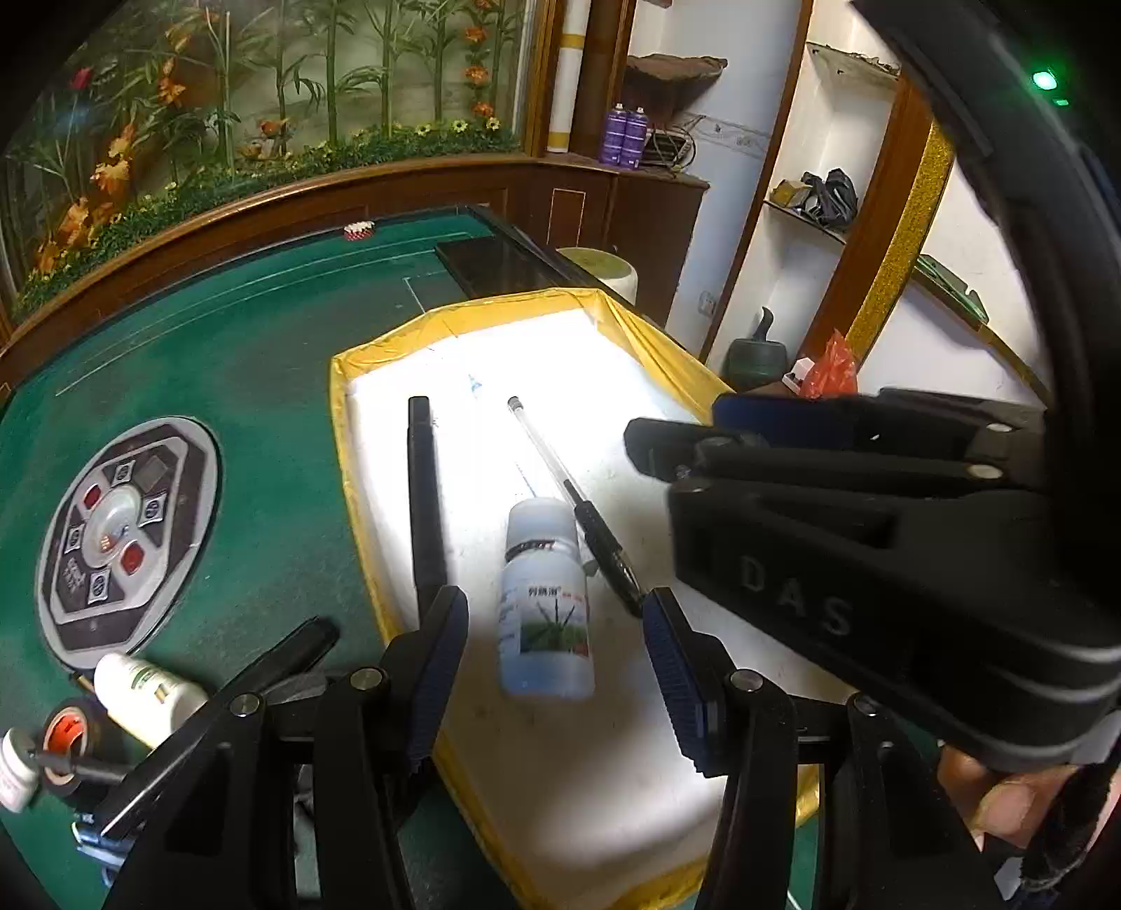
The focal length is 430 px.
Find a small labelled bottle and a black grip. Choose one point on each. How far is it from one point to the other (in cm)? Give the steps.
Small labelled bottle: at (547, 617), depth: about 14.0 cm
Black grip: at (602, 544), depth: about 19.1 cm
Gap in the image plane: about 3.0 cm
Depth gap = 19.1 - 14.0 = 5.1 cm
Distance = sqrt(gap in the image plane^2 + depth gap^2) = sqrt(3.0^2 + 5.1^2) = 5.9 cm
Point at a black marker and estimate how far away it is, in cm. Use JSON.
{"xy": [424, 505], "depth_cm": 18.9}
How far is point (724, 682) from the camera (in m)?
0.074
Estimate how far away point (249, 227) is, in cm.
75.5
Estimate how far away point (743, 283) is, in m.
1.058
